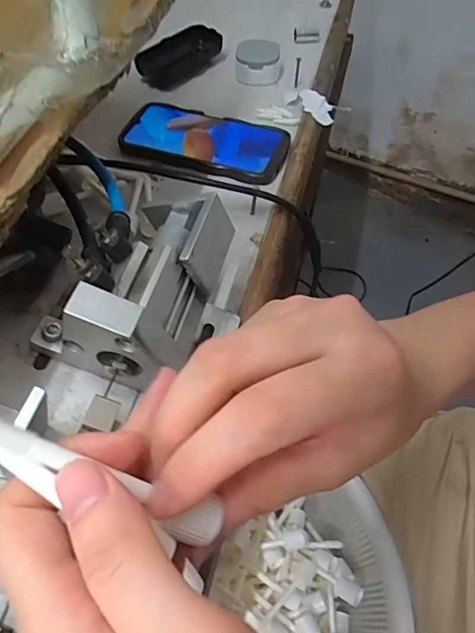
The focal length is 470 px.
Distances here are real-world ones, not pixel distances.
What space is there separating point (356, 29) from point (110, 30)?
105.2cm

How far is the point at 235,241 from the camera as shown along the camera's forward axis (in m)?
0.409

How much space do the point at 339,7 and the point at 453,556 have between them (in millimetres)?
717

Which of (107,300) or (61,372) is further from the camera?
(61,372)

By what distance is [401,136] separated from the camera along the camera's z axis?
140.6 cm

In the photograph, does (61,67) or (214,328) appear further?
(214,328)

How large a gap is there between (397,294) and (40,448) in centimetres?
142.7

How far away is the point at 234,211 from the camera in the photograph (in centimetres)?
43.8

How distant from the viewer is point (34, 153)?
25.0 centimetres

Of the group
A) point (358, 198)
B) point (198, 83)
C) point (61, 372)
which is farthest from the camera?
point (358, 198)

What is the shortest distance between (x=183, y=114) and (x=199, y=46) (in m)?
0.146

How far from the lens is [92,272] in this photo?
252 millimetres

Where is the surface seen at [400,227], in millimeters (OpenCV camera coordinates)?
(504, -274, 1451)

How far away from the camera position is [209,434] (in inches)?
5.08

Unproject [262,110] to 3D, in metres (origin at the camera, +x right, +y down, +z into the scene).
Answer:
(0.028, -0.234, 0.534)

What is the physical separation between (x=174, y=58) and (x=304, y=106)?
18.7cm

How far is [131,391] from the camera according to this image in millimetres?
298

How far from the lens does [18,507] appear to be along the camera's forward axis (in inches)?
4.95

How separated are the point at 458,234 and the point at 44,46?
1.424m

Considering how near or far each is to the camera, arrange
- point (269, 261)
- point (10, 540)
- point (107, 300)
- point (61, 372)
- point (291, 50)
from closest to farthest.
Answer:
point (10, 540)
point (107, 300)
point (61, 372)
point (269, 261)
point (291, 50)

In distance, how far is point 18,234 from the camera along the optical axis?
30.3 centimetres

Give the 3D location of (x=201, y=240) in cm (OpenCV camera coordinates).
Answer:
(-2.2, -4.7, 29.2)

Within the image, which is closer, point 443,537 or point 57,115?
point 57,115
